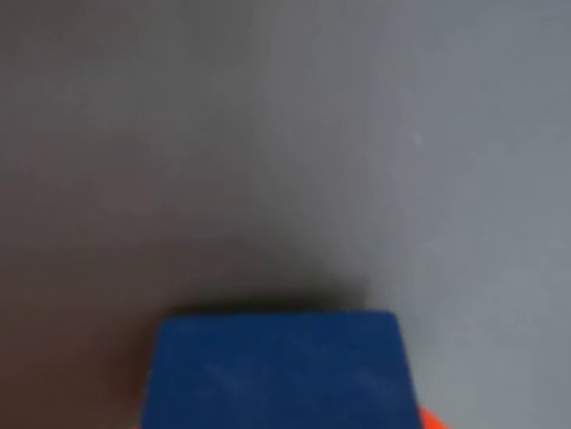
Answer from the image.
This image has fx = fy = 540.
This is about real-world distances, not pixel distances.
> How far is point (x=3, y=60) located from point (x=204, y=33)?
The distance separating point (x=3, y=60) and point (x=204, y=33) is roughly 3.9 cm.
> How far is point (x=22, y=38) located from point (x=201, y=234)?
The distance separating point (x=22, y=38) and point (x=201, y=234) is roughly 5.6 cm.
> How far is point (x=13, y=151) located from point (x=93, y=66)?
The distance separating point (x=13, y=151) and point (x=93, y=66) is roughly 2.7 cm.
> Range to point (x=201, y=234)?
Along the camera's viewing axis, point (x=201, y=234) is 13.3 cm out.
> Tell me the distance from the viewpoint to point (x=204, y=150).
The distance between the camera and point (x=204, y=150) comes out to 12.1 cm.
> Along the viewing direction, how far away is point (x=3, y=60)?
From the viewpoint of this photo, point (x=3, y=60) is 10.8 cm away.
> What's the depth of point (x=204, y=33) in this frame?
Point (x=204, y=33) has a depth from the camera of 10.7 cm.
